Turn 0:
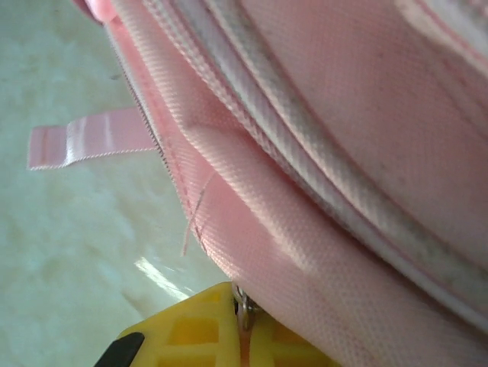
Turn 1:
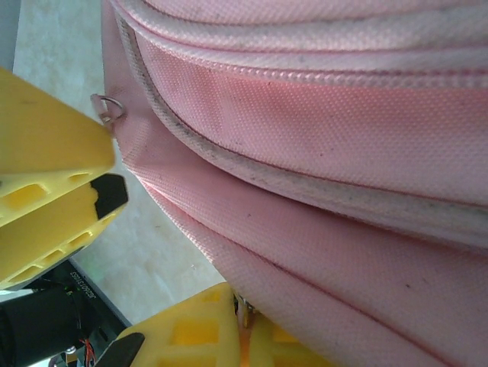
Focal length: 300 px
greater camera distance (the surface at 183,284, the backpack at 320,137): the surface at 183,284
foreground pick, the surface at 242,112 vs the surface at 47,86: the surface at 242,112
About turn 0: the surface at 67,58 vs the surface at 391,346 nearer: the surface at 391,346
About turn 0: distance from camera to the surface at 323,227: 0.062 meters
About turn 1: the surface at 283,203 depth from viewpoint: 0.067 meters
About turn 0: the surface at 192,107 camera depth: 0.064 meters
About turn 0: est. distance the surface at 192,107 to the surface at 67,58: 0.171 meters
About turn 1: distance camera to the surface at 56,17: 0.315 meters
